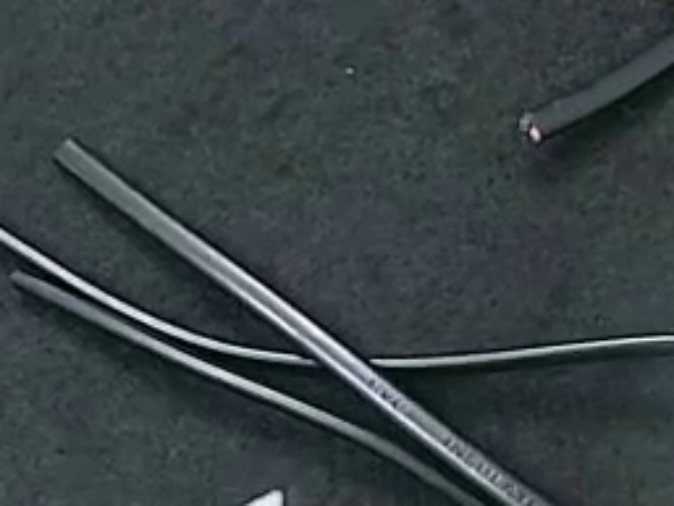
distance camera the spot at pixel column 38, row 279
0.189 m.

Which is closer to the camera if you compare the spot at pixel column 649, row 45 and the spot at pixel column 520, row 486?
The spot at pixel column 520, row 486.

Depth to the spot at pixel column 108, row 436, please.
0.180 m.

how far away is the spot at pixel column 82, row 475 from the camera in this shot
0.178 m.

